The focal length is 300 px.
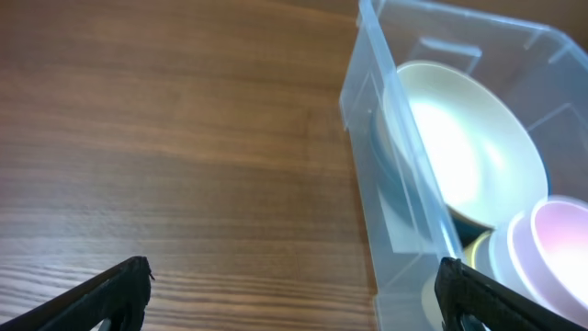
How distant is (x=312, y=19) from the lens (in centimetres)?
54.0

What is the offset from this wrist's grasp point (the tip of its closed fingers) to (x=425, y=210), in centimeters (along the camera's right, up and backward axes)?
(8.0, 0.7, -8.5)

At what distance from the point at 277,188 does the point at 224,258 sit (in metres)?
0.09

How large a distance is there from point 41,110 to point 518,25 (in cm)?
55.7

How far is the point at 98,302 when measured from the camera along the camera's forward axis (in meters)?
0.07

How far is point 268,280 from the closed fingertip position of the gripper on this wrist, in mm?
180

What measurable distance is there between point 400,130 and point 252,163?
0.547 feet

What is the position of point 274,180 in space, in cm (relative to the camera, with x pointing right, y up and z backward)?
(-2.3, -1.6, -32.3)

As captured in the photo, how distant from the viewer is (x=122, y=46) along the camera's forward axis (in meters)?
0.40

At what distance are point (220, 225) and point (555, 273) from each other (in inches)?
9.52

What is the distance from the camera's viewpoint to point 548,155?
1.184 ft

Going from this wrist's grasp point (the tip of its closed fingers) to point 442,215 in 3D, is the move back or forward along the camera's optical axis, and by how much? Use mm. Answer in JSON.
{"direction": "forward", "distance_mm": 75}

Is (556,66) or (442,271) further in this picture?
(556,66)

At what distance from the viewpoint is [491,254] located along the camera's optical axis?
0.623 feet

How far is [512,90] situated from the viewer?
0.41 m

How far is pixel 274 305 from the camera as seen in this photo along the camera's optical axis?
25.0 centimetres

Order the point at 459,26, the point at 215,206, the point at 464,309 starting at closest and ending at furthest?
the point at 464,309, the point at 215,206, the point at 459,26

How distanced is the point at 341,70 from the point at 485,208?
0.917ft

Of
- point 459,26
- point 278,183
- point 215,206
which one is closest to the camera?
point 215,206

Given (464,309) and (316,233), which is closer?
(464,309)

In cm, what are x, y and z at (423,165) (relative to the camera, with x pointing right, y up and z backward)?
(8.3, 0.1, -19.3)

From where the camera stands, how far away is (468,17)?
349 mm

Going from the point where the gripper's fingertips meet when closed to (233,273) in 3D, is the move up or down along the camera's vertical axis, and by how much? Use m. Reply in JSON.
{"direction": "down", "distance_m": 0.060}

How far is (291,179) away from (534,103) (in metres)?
0.33

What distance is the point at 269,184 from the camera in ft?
1.05

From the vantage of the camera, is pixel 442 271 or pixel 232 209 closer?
pixel 442 271

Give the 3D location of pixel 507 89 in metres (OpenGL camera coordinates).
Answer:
(0.296, 0.107, -0.412)
